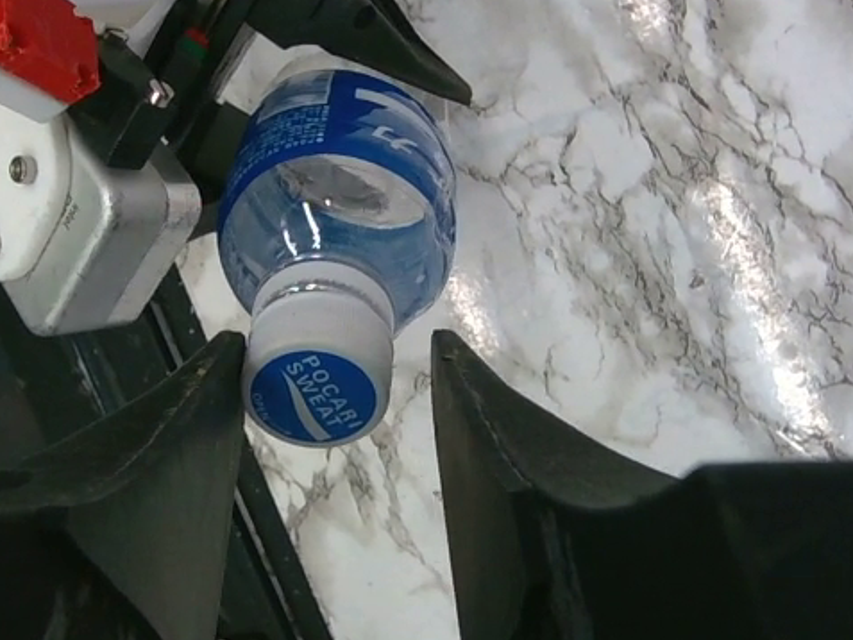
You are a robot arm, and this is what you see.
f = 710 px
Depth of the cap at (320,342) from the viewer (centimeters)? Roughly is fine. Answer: 13 cm
